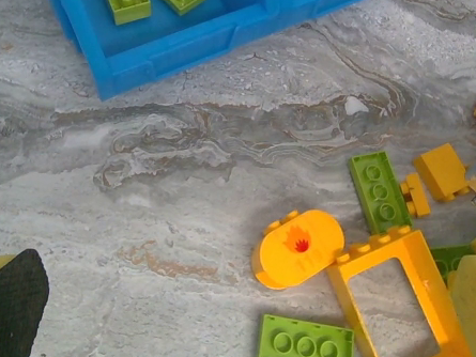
In the camera frame, which vertical direction should the end effector take to move away from the green brick at pixel (311, 350): up or down?
up
Can you tell if your hand is to the right of the green brick at pixel (311, 350)? Write 1 for yes and 0 for no.
0
